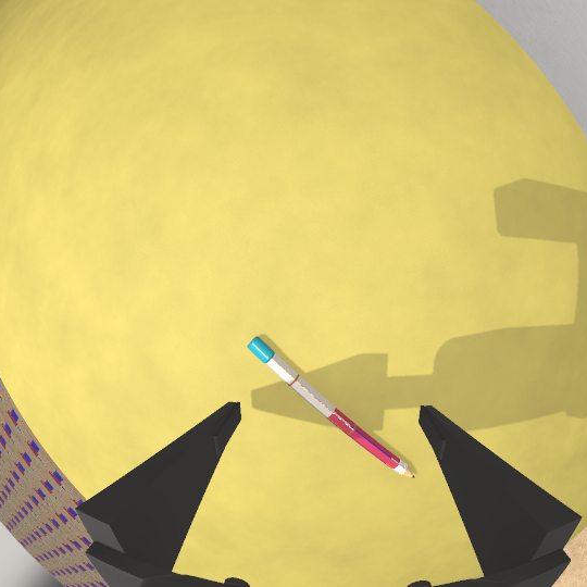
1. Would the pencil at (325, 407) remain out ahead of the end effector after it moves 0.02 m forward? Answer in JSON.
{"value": false}
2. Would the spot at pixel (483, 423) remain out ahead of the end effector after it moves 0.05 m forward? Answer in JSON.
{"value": false}
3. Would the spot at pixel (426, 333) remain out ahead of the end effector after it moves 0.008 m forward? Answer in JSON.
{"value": true}
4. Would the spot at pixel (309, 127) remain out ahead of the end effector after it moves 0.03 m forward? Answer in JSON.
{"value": false}
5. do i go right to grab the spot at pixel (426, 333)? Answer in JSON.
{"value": true}
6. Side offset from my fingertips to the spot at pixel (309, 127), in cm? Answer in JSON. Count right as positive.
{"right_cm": -1.2}
